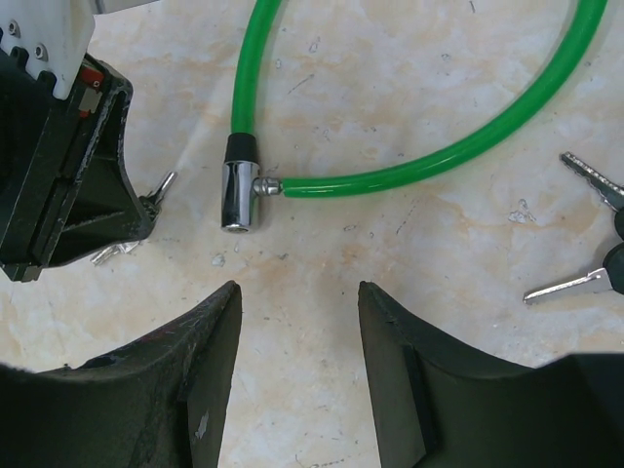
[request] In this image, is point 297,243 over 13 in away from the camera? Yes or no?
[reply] no
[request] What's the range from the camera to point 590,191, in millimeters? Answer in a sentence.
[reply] The depth of point 590,191 is 183 mm.
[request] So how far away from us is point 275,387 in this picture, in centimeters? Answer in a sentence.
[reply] Point 275,387 sits 22.0 cm from the camera.
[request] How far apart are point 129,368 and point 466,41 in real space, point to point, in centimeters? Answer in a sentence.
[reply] The segment joining point 129,368 and point 466,41 has a length of 22.5 cm.
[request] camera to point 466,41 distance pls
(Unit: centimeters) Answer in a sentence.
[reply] Relative to the camera, point 466,41 sits at a depth of 20.8 cm.
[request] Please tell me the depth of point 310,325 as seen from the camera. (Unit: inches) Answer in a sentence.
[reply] Point 310,325 lies at roughly 8.6 in from the camera.
